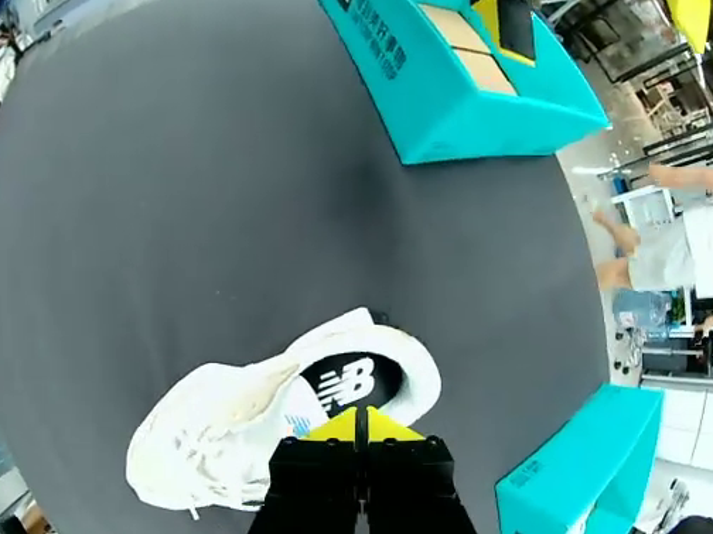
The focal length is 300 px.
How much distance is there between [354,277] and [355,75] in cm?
26.0

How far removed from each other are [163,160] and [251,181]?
10.5 cm

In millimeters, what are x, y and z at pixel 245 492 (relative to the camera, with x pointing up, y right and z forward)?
(-150, -78, 148)

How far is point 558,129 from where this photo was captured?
0.282m

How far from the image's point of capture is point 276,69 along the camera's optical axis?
29.7 cm

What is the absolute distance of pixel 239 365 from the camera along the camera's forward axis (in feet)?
0.792

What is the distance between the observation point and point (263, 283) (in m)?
0.259

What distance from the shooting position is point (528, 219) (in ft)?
1.184

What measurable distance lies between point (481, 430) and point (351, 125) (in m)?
0.387

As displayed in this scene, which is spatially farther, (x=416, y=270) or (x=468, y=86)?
(x=416, y=270)

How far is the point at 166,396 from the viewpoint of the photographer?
0.648 ft

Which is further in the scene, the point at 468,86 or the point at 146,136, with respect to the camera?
the point at 146,136

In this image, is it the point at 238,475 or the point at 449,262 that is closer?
the point at 238,475

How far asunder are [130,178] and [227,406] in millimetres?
250

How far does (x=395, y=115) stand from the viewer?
29.1 centimetres

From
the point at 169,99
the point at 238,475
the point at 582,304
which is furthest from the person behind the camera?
the point at 582,304

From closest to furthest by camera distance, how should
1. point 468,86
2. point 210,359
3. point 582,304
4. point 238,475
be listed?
point 238,475, point 468,86, point 210,359, point 582,304

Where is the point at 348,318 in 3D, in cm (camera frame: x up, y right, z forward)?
(-4.7, -0.7, 26.7)

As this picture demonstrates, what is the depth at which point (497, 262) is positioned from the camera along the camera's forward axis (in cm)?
33.2

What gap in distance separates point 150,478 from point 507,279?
42.4cm

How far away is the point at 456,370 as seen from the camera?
0.296 m

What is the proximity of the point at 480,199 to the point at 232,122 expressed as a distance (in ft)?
0.985

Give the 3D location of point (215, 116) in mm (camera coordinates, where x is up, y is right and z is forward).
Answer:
(169, -153, 270)
